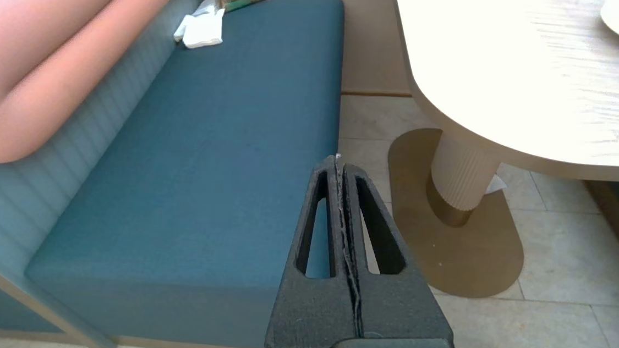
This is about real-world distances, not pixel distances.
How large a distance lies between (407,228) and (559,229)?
0.533 meters

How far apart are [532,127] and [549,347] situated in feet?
3.029

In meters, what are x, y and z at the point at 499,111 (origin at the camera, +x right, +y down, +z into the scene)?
(0.203, -0.067, 0.389)

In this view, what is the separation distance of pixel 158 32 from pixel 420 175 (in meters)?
1.025

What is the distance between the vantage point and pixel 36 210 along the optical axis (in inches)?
24.37

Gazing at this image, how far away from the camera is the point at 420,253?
1.171 meters

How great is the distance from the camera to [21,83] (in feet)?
1.811

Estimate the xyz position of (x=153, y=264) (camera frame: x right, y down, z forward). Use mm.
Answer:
(-262, 152, 599)

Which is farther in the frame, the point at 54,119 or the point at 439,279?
the point at 439,279

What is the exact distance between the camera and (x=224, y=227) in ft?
2.122

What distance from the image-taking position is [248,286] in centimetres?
57.4

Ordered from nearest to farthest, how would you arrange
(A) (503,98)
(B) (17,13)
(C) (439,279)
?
(A) (503,98)
(B) (17,13)
(C) (439,279)

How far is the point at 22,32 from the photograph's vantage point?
54.9 cm

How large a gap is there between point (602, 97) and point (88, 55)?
2.576ft

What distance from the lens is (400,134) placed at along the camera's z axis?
159.4 centimetres

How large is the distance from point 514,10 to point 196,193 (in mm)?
630

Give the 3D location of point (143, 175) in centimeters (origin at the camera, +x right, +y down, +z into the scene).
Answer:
(-34.3, 0.2, 74.6)

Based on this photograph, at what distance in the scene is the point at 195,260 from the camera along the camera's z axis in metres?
0.601

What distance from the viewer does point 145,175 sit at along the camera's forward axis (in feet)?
2.446

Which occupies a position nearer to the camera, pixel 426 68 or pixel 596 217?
pixel 426 68

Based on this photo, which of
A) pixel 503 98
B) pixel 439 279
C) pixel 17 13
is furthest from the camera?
pixel 439 279

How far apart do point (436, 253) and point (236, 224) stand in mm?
772

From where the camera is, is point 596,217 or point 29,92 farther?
point 596,217
